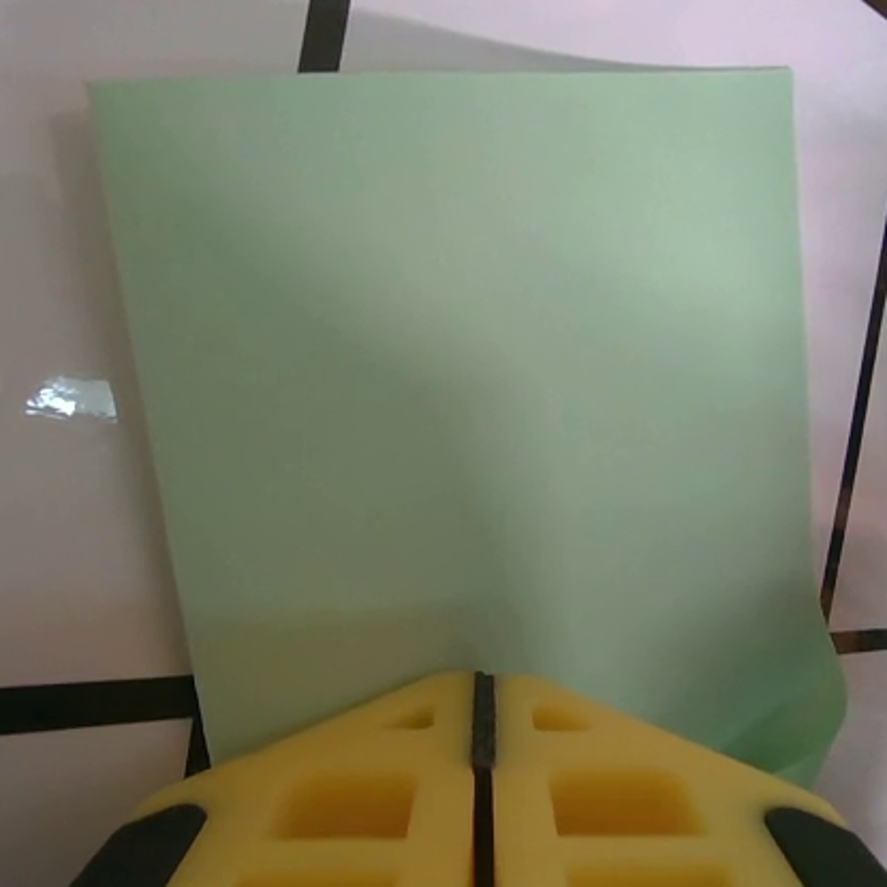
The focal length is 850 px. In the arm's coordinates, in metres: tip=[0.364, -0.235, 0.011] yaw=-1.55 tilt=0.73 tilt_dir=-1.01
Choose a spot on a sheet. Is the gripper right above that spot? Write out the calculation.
Sheet: at (458, 338)
Going straight down, the gripper lands at: (473, 707)
Offset right in the picture ≈ -0.002 m
Offset up in the picture ≈ 0.041 m
Picture right, in the arm's axes = (cos(yaw), sin(yaw)) = (cos(-1.55), sin(-1.55)) = (0.021, -1.000)
Picture up, in the arm's axes = (-sin(yaw), cos(yaw)) = (1.000, 0.021)
Move = offset right × picture right + offset up × picture up = -0.002 × (0.021, -1.000) + 0.041 × (1.000, 0.021) = (0.041, 0.003) m
Goal = tip + move = (0.364, -0.235) + (0.041, 0.003) = (0.405, -0.232) m
Length of the move = √(0.041² + 0.003²) = 0.041 m
Lined up (within 0.02 m)? 0.041 ≥ 0.02, so no
